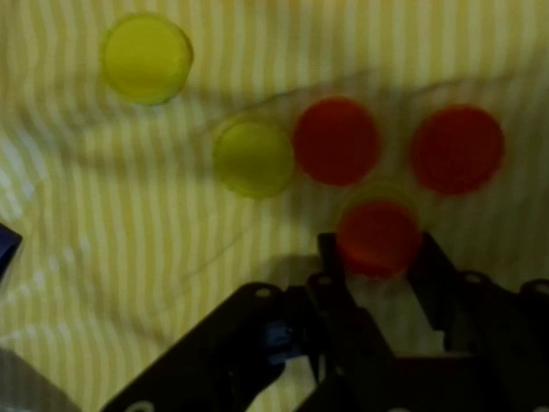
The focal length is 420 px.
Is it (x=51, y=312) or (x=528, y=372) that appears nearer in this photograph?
(x=528, y=372)

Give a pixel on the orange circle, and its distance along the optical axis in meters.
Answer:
(379, 237), 0.143 meters

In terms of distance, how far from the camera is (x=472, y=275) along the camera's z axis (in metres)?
0.12

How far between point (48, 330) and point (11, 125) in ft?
0.30

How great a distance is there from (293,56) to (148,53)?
0.169ft

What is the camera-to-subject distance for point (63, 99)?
0.549 feet

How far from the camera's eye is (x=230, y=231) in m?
0.17

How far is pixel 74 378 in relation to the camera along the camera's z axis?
7.79 inches

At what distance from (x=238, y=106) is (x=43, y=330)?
0.14 m

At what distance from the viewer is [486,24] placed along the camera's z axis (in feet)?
0.45

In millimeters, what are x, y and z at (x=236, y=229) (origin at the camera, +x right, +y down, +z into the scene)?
(-15, 10, 173)

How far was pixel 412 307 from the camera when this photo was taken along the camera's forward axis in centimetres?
16.5

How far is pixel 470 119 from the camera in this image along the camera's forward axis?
14.4cm

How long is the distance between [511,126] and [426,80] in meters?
0.03

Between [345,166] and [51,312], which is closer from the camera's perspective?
[345,166]

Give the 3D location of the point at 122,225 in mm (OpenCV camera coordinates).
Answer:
(-63, 8, 180)

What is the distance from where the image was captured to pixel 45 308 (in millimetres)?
195
